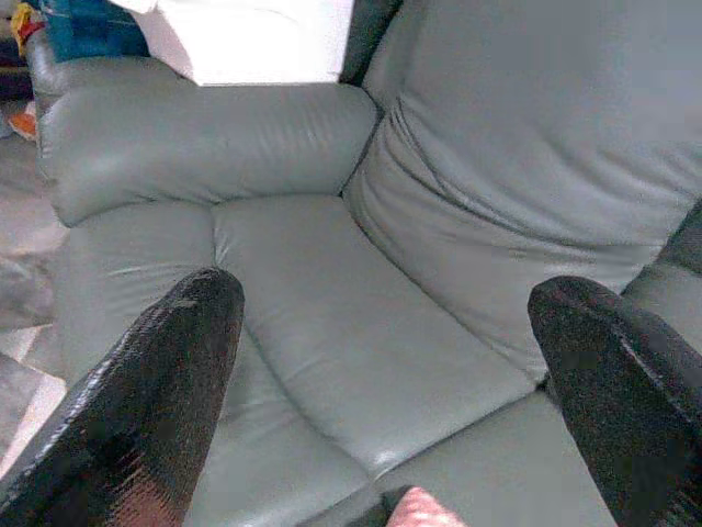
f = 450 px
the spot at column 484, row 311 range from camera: 65.2 cm
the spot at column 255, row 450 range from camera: 46.1 cm
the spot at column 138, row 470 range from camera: 6.1 cm
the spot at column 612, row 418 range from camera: 7.3 cm
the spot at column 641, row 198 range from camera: 53.3 cm
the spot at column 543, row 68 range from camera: 55.8 cm
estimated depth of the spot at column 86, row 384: 6.1 cm
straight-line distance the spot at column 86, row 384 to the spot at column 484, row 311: 63.7 cm
